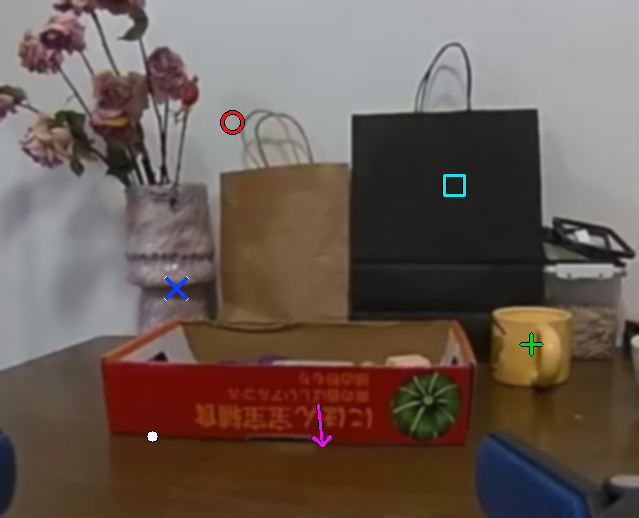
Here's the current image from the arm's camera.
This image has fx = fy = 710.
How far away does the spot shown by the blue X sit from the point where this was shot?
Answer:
101.3 cm.
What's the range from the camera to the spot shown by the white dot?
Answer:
61.6 cm.
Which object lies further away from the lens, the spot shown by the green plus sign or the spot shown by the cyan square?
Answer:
The spot shown by the cyan square.
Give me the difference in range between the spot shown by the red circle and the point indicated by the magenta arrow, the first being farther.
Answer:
49.4 cm.
